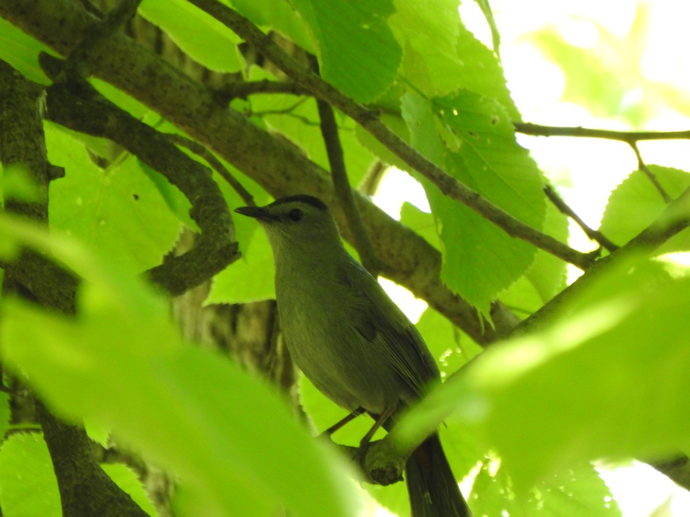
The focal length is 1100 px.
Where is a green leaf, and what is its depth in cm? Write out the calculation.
Position in the image: (487, 176)
Edge pixels: (456, 95), (487, 312)
Size in the image = sqrt((487 - 456)^2 + (312 - 95)^2) = 219 px
True size ≈ 8.6 cm
Depth = focal length * true size / size in the image = 1100 * 8.6 / 219 = 43.2 cm
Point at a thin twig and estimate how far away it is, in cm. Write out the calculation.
Position in the image: (344, 183)
Edge pixels: (308, 57), (372, 274)
Size in the image = sqrt((372 - 308)^2 + (274 - 57)^2) = 226 px
True size ≈ 10.0 cm
Depth = focal length * true size / size in the image = 1100 * 10.0 / 226 = 48.7 cm
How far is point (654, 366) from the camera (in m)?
0.203
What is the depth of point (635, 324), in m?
0.202
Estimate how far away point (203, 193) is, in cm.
40.4
